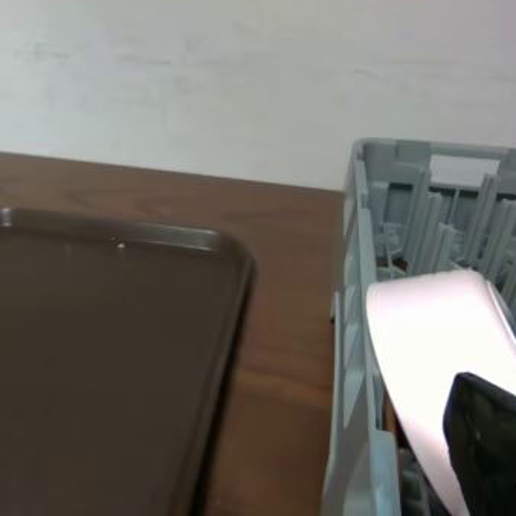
- sideways alignment to the black tray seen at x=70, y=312 (cm; use signs: + is left): 10
- the black tray forward distance from tips along the tool axis (cm): 26
